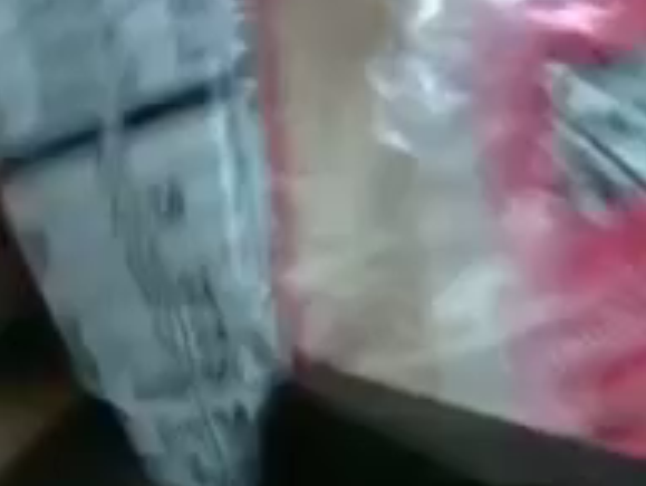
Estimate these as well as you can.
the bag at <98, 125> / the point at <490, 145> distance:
5.8 centimetres
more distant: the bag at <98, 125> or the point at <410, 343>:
the point at <410, 343>
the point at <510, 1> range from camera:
13.4 centimetres
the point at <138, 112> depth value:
8.6 centimetres
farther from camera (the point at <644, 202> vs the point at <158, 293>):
the point at <644, 202>
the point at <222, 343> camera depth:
8.7 centimetres
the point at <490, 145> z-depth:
13.1 centimetres
